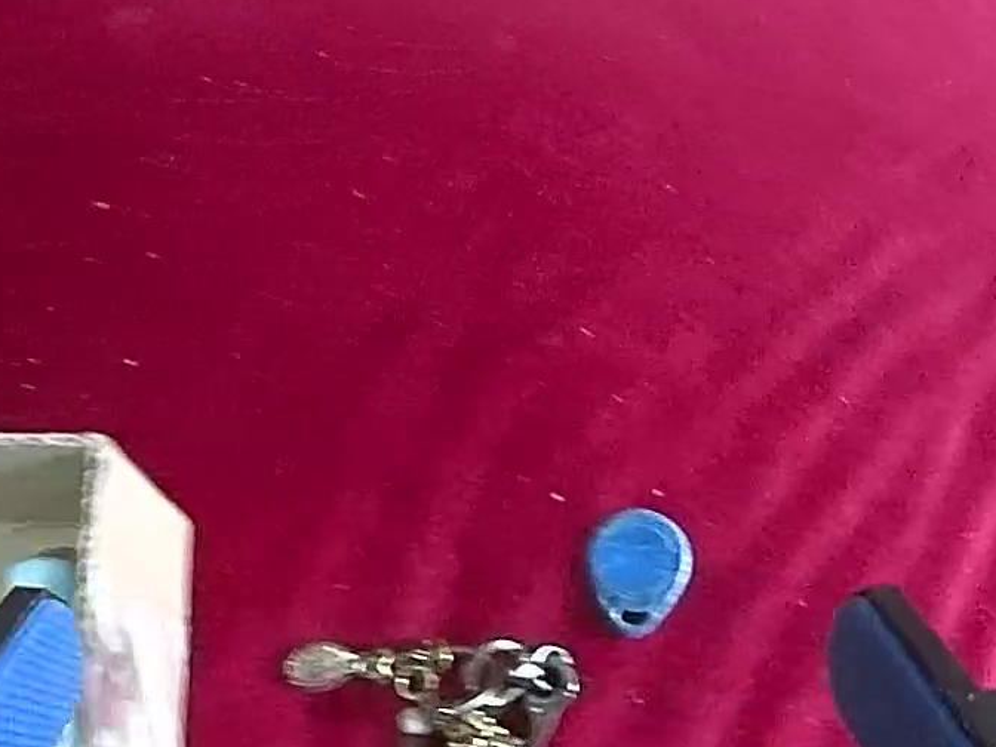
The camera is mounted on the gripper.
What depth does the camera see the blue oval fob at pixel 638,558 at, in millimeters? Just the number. 226
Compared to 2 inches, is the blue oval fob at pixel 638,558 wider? no
